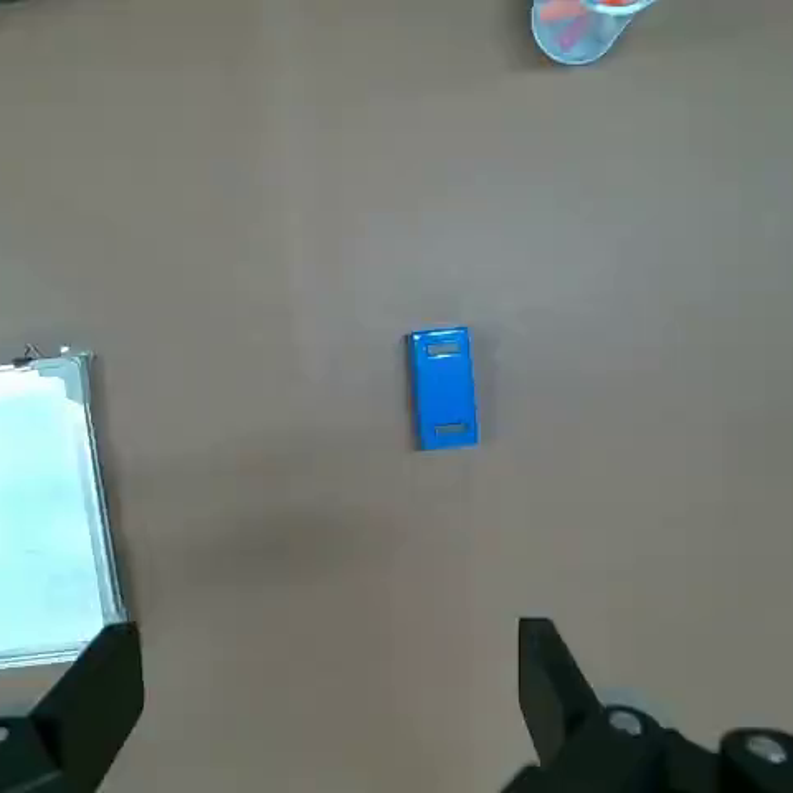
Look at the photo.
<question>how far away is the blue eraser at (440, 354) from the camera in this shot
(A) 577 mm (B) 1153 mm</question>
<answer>A</answer>
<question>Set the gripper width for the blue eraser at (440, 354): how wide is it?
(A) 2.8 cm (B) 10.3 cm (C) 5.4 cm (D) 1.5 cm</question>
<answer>C</answer>
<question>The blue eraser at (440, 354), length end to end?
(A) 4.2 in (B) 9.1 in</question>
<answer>A</answer>
